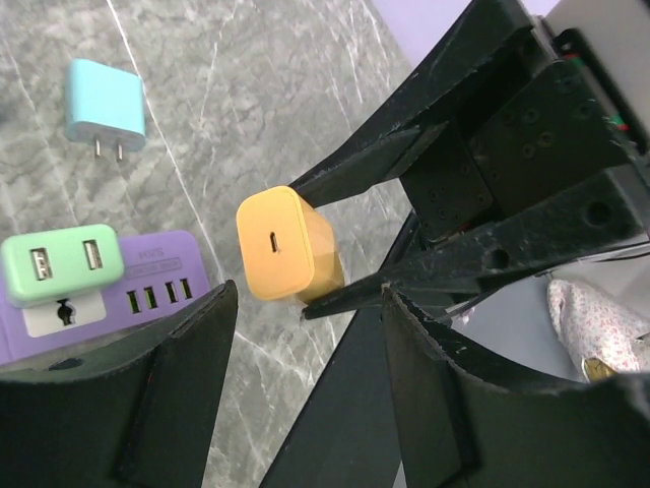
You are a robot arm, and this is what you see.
Operator: To push the purple power strip off the farther of the photo's left and right edges, which side of it do I poke, left or right?
A. right
B. left
Robot: B
Operator: A robot reported the green USB charger plug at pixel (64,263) as the more distant object compared with the purple power strip. Was that report accurate?
A. no
B. yes
Robot: A
Operator: Which half of the photo should I crop off to keep the purple power strip, left or right?
A. right
B. left
Robot: A
